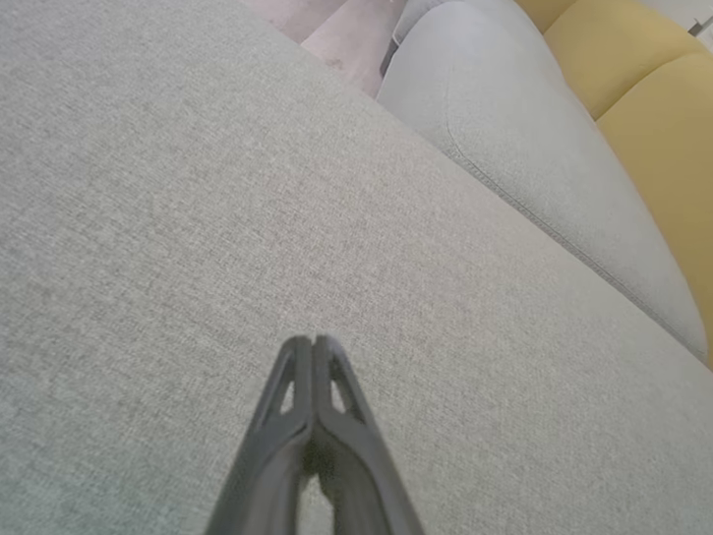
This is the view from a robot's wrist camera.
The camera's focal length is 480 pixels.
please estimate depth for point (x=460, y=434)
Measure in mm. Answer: That's 198 mm.
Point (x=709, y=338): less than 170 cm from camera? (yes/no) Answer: Yes.
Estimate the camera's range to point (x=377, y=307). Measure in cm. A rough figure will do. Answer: Point (x=377, y=307) sits about 22 cm away.
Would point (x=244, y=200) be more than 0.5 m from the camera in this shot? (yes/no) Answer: No.
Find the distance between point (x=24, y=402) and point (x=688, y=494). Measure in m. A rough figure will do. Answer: Around 0.34 m, point to point.
